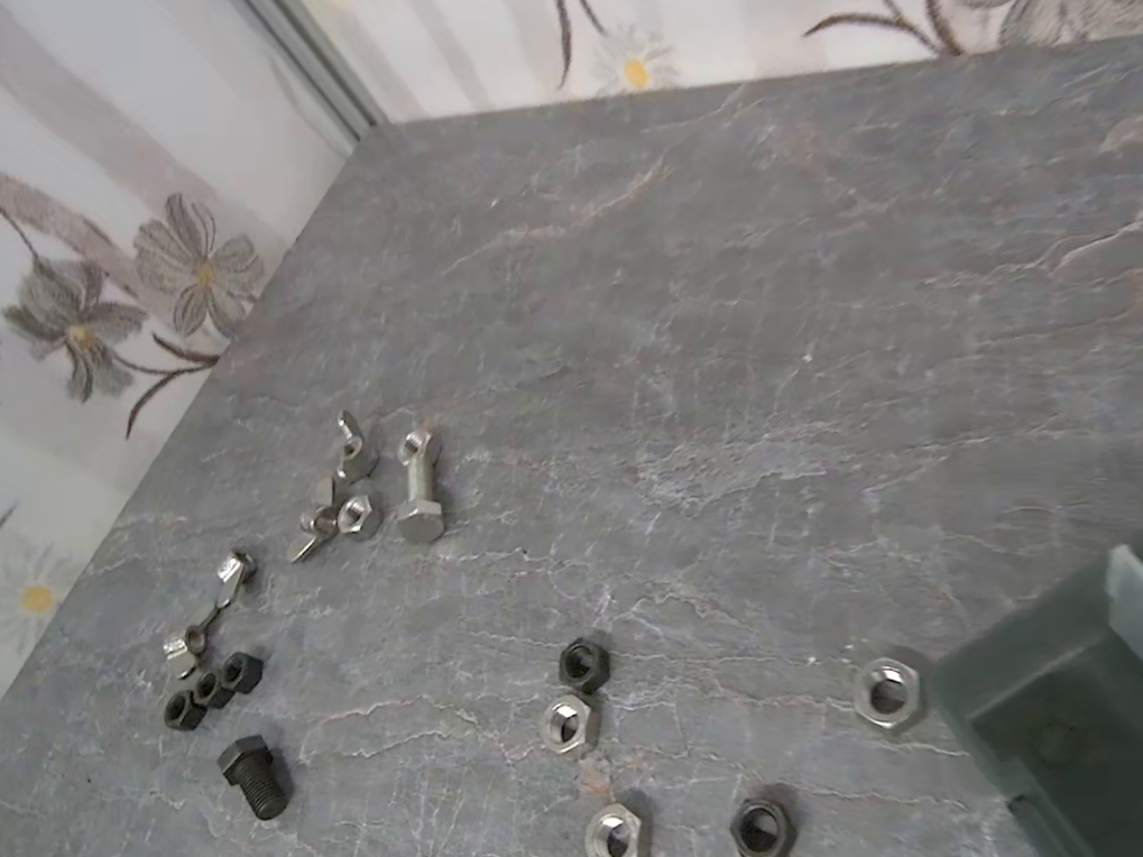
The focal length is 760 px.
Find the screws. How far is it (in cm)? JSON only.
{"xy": [254, 773], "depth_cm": 39.8}
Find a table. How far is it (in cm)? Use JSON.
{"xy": [811, 293], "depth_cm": 39.4}
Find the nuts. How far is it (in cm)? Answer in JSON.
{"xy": [761, 829], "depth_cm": 29.0}
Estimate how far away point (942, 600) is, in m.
0.299
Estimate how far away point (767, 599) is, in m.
0.331
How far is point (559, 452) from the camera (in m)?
0.424
